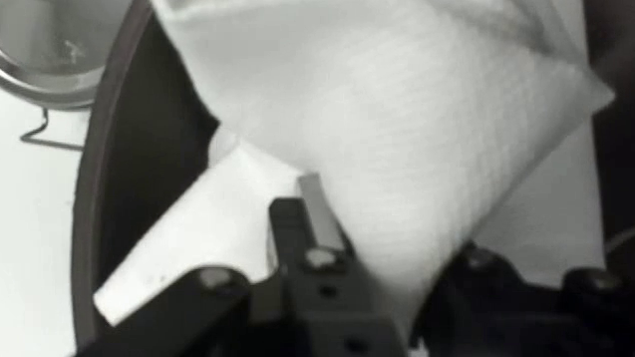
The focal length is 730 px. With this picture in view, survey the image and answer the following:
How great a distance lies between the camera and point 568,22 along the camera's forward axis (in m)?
0.165

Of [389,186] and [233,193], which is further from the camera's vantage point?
[233,193]

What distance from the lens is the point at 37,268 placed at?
0.944ft

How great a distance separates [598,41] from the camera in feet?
0.635

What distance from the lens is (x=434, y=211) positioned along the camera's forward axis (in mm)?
135

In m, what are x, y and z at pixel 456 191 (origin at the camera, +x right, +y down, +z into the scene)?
(0.024, 0.002, 0.135)

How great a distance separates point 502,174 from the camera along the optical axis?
0.448ft

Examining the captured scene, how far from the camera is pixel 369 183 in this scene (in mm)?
140

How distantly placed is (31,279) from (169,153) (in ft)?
0.388

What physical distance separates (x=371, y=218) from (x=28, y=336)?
0.704 ft

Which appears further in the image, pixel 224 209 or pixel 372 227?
pixel 224 209

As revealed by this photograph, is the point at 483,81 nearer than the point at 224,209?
Yes

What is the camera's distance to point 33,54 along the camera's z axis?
0.217m

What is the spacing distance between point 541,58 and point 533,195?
0.124 ft

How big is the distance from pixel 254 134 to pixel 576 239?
0.241ft

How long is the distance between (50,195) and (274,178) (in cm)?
14.4

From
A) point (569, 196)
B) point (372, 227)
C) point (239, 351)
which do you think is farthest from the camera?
point (569, 196)

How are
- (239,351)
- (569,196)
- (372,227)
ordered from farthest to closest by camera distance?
(569,196), (372,227), (239,351)

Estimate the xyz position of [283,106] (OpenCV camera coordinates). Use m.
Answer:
(-0.007, -0.015, 0.154)

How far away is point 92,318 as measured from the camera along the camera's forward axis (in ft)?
0.679

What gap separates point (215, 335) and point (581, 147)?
9.7cm

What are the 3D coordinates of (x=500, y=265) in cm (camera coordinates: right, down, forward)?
(3.2, 1.5, 13.5)

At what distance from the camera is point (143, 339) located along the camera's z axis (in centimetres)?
10.4
